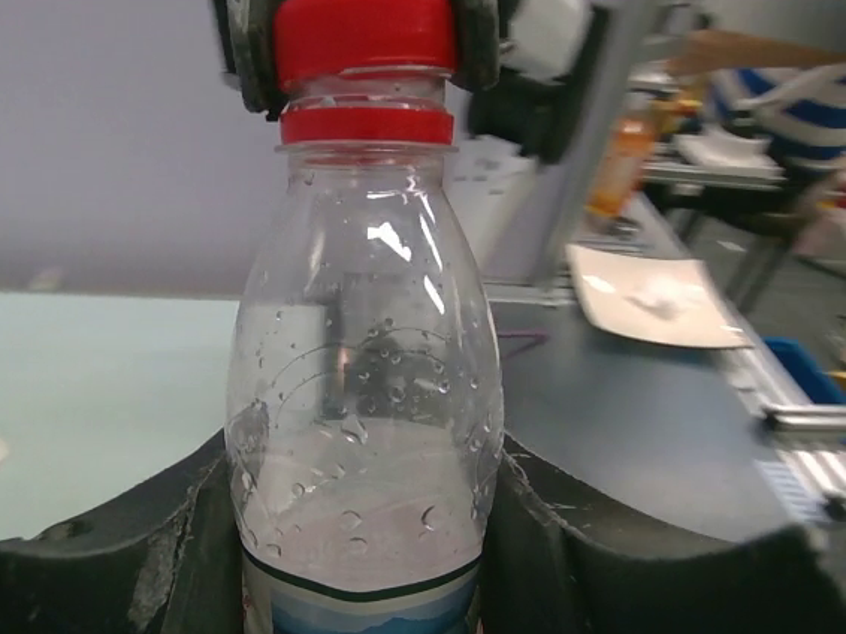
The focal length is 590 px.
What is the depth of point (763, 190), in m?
1.343
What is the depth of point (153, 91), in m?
0.675
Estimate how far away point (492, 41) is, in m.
0.099
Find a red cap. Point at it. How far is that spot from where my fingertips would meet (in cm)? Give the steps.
Where the fingertips would meet: at (365, 422), depth ≈ 14.9 cm
Red cap: at (329, 30), depth ≈ 9.5 cm
Forward = object depth − fingertip depth = 9.5 − 14.9 = -5.4 cm
Right of the fingertips ≈ -0.5 cm
Down from the fingertips ≈ -7.0 cm
Distance = √(forward² + right² + down²) = √((-5.4)² + (-0.5)² + (-7.0)²) = 8.9 cm
